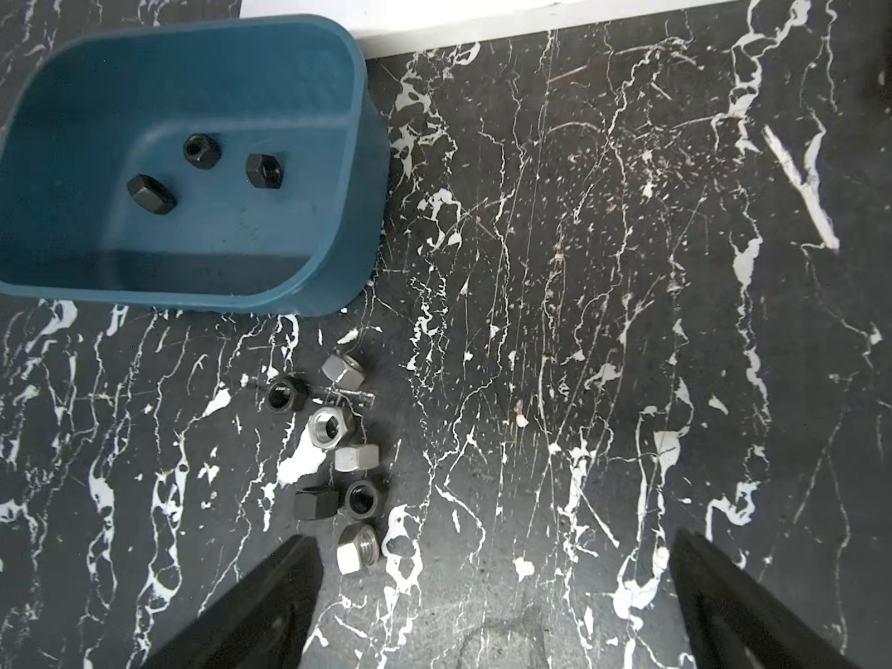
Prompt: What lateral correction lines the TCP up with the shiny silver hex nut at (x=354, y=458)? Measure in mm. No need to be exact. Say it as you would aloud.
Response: left: eighty-three millimetres

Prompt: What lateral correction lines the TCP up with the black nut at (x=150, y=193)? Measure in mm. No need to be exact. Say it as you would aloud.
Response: left: two hundred fifty-six millimetres

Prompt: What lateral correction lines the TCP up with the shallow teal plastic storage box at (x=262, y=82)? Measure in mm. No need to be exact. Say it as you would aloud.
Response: left: one hundred seventy-seven millimetres

